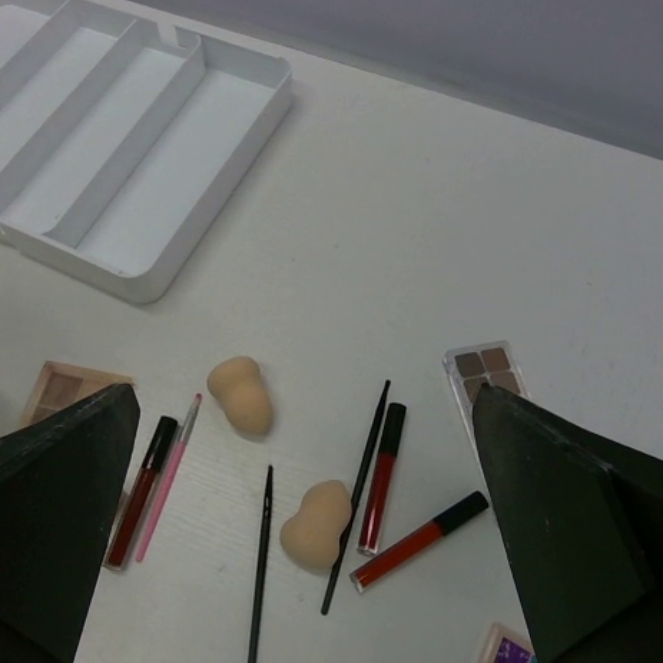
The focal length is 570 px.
Operator: Give the horizontal offset in the image from the fingertips to the long brown eyeshadow palette at (476,365). In inches, please. Number only. Count right as positive.
Robot: 5.1
Operator: What is the separation between the fingertips and the black cap at (158,448)? In inches, please. Number only.
Robot: 10.4
Operator: From the wrist camera view, is the pink brush on the gripper's left side?
Robot: Yep.
Operator: Would the long brown eyeshadow palette at (476,365) remain out ahead of the end effector after it moves 10 in forward?
Robot: Nope.
